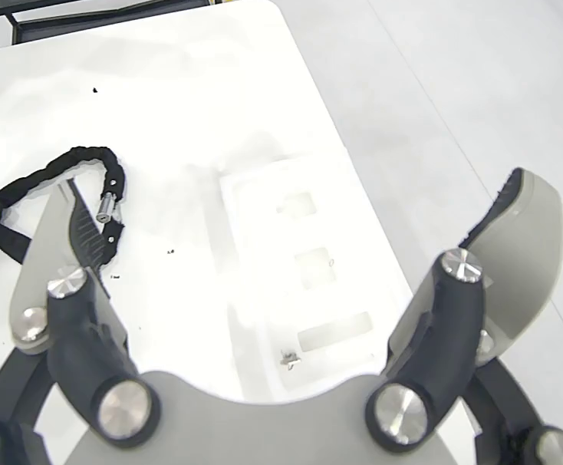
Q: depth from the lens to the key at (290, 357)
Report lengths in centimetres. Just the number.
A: 47.4
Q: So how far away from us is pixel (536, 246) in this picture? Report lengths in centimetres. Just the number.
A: 8.4
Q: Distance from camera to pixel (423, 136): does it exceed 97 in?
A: Nope
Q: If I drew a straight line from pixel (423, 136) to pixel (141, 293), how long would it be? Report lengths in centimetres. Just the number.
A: 115.6
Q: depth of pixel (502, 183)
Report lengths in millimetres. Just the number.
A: 1288
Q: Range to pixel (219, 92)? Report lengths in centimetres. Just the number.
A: 60.8
